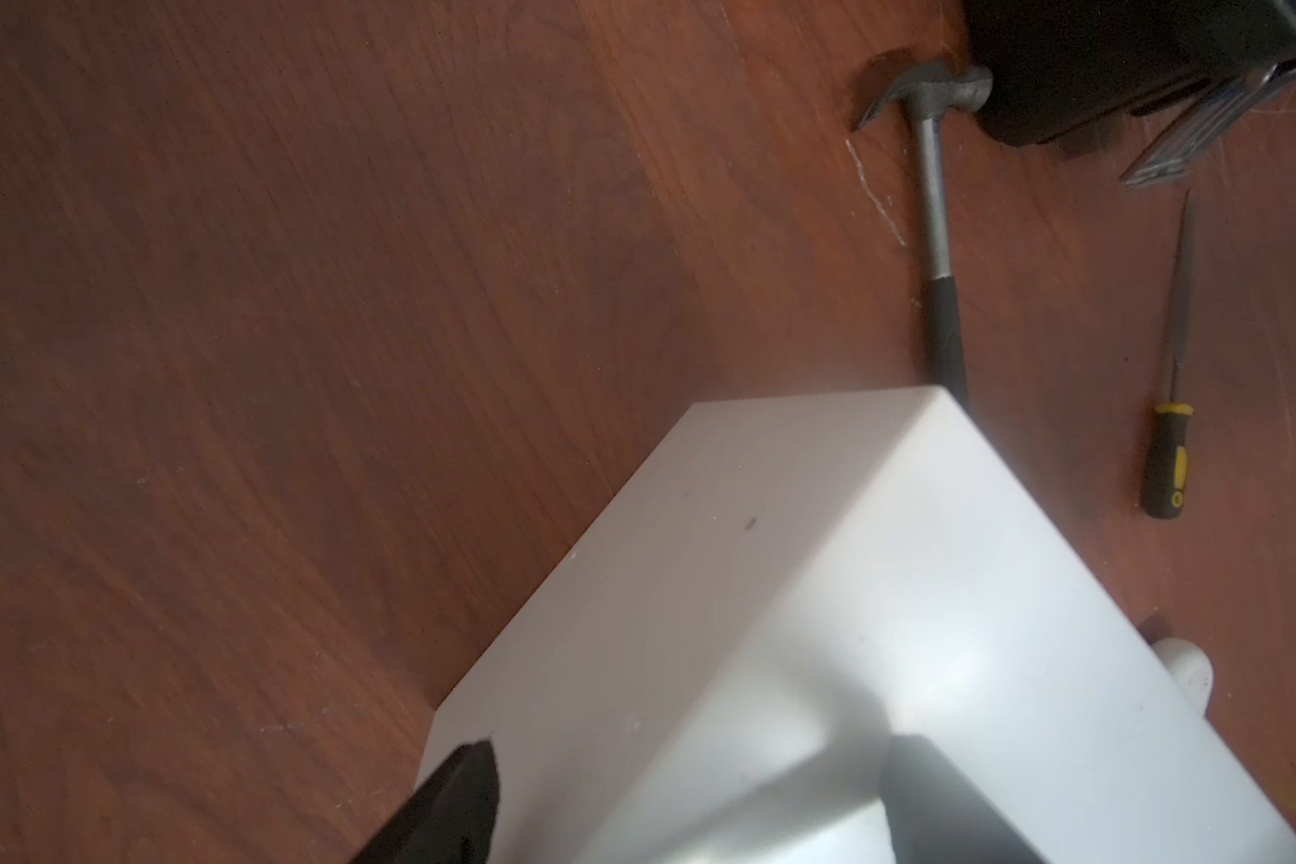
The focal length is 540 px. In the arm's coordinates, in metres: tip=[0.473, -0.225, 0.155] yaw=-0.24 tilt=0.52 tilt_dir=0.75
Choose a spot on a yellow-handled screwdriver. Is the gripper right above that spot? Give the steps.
Yellow-handled screwdriver: at (1163, 493)
Going straight down, the gripper lands at: (697, 748)
Error right in the image ≈ 0.319 m
Error up in the image ≈ 0.012 m
Image right, in the arm's axes = (cos(yaw), sin(yaw)) = (cos(-0.24), sin(-0.24)) = (0.971, -0.238)
Image up, in the arm's axes = (-sin(yaw), cos(yaw)) = (0.238, 0.971)
Move = error right × image right + error up × image up = 0.319 × (0.971, -0.238) + 0.012 × (0.238, 0.971) = (0.313, -0.064) m
New position = tip + move = (0.473, -0.225) + (0.313, -0.064) = (0.786, -0.289) m
Distance to move = √(0.313² + (-0.064)²) = 0.319 m
Lined up (within 0.02 m)? 0.319 ≥ 0.02, so no
